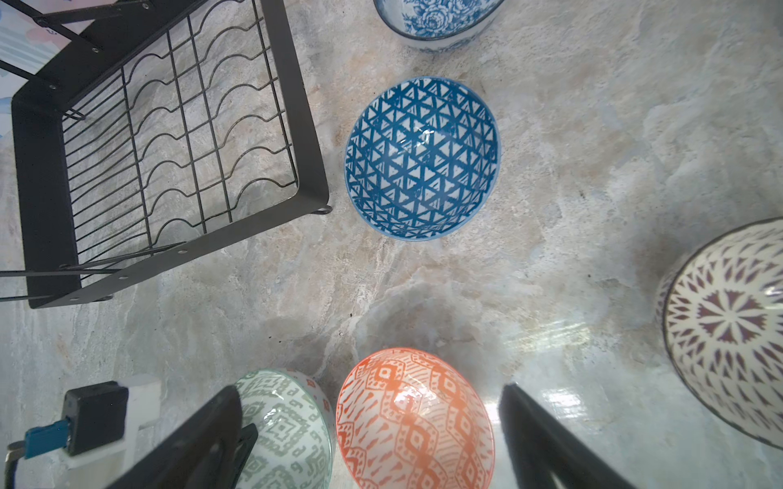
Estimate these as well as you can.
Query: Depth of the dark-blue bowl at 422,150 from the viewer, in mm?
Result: 252 mm.
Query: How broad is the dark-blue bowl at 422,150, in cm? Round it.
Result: 12 cm.
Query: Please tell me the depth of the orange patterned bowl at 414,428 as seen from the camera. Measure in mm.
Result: 246 mm.
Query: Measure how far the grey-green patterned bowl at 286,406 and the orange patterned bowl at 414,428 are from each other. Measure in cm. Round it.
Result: 12 cm.
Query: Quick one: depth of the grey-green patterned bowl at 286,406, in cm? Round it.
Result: 25 cm.
